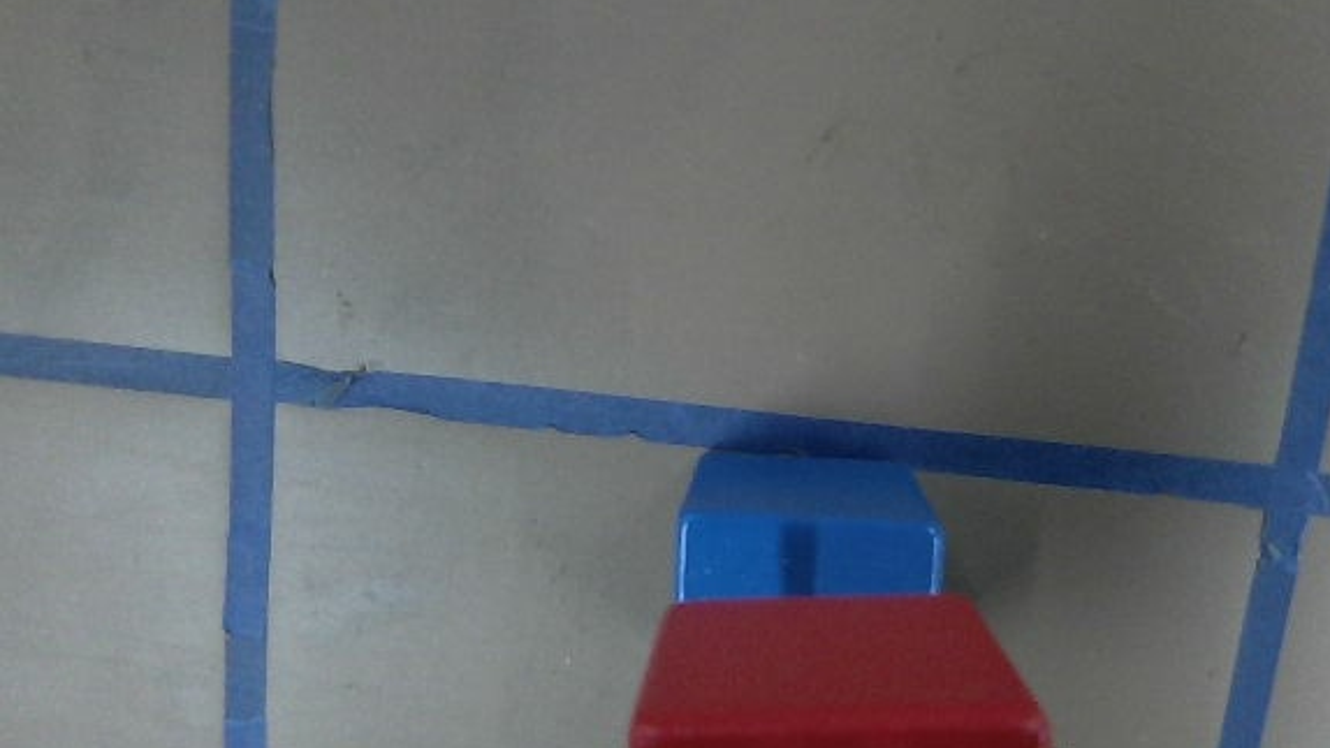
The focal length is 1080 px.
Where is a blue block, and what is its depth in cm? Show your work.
Position in the image: (770, 524)
Endpoints: (680, 526), (939, 526)
Apparent size = 939 − 680 = 259 px
Real size ≈ 4.8 cm
Depth = focal length × real size / apparent size = 1080 × 4.8 / 259 = 20.0 cm
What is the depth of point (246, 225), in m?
0.238
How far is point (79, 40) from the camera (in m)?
0.231
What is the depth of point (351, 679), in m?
0.258
